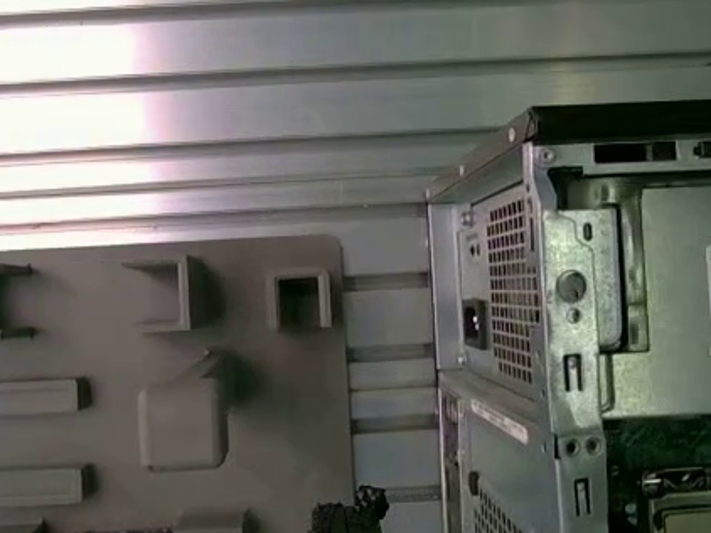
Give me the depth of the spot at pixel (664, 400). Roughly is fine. around 0.23m
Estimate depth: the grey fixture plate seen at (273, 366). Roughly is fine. around 0.36m
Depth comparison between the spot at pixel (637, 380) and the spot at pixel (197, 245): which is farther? the spot at pixel (197, 245)
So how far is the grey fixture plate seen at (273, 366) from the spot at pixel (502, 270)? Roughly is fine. around 0.14m
